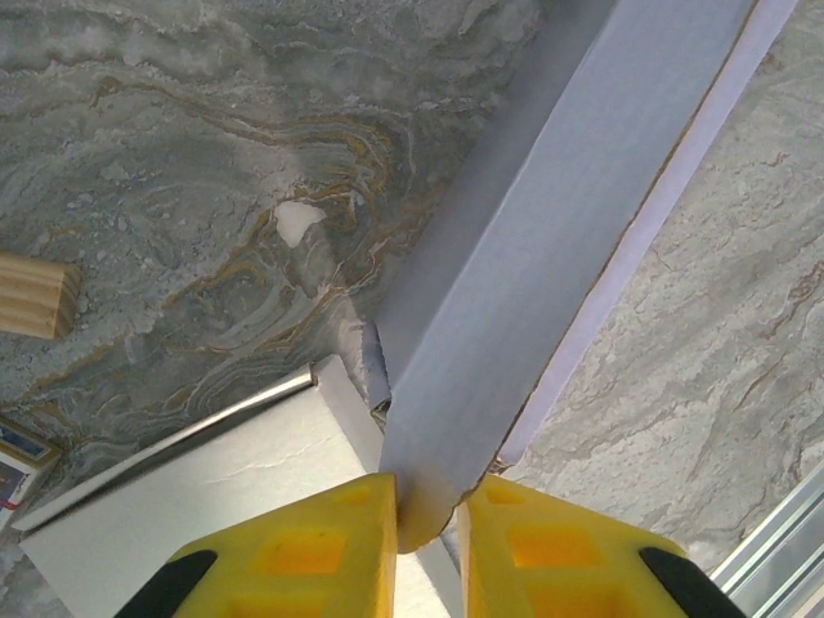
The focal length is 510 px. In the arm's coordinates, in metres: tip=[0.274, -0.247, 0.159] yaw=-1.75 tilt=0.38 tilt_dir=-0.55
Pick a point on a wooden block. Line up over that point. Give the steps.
Wooden block: at (32, 294)
Spot straight below the gripper: (425, 499)
Offset right in the picture ≈ -0.138 m
Offset up in the picture ≈ 0.032 m
Picture right, in the arm's axes = (cos(yaw), sin(yaw)) = (cos(-1.75), sin(-1.75)) = (-0.178, -0.984)
Picture up, in the arm's axes = (-sin(yaw), cos(yaw)) = (0.984, -0.178)
Move = offset right * picture right + offset up * picture up = -0.138 * (-0.178, -0.984) + 0.032 * (0.984, -0.178) = (0.056, 0.130) m
Goal = tip + move = (0.274, -0.247) + (0.056, 0.130) = (0.330, -0.117) m
Distance to move = sqrt(0.056^2 + 0.130^2) = 0.142 m
Already lined up (within 0.02 m)? 0.142 >= 0.02, so no
